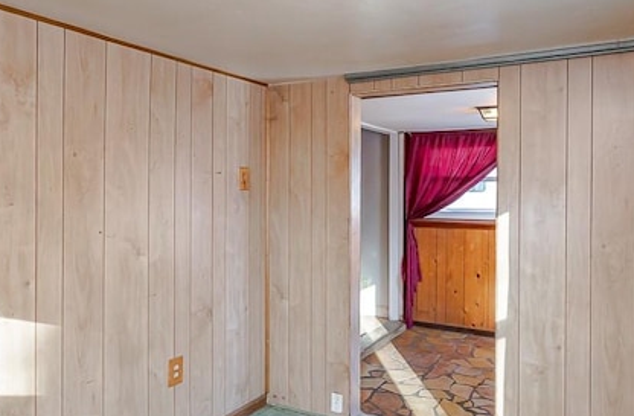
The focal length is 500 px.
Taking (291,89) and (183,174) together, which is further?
(291,89)

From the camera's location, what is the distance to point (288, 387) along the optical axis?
336 cm

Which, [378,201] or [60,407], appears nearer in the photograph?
[60,407]

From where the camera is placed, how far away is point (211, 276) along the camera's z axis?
2.97m

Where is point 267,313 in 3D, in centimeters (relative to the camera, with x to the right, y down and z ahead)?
(-33, 71, 342)

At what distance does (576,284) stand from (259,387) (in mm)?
2085

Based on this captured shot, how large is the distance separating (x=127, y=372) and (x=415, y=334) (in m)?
3.33

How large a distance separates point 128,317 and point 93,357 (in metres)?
0.24

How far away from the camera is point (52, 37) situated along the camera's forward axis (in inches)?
85.6

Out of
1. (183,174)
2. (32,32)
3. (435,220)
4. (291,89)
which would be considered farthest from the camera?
(435,220)

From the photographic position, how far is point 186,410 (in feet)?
9.29

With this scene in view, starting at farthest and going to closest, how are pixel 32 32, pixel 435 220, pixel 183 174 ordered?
pixel 435 220 > pixel 183 174 > pixel 32 32

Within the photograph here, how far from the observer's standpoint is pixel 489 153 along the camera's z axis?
497cm

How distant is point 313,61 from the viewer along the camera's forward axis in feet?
9.07

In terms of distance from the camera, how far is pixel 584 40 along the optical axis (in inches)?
89.4

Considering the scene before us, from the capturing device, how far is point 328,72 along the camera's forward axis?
3.03 meters

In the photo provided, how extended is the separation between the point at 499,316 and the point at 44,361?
219cm

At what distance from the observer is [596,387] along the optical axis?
2.40 meters

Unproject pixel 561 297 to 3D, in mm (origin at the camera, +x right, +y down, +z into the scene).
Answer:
(1242, 456, 2483)

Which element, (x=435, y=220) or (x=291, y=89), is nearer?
(x=291, y=89)

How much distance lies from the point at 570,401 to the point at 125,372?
222 centimetres

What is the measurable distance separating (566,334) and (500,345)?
34cm

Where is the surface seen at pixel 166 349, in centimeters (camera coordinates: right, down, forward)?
(-79, 75, 271)
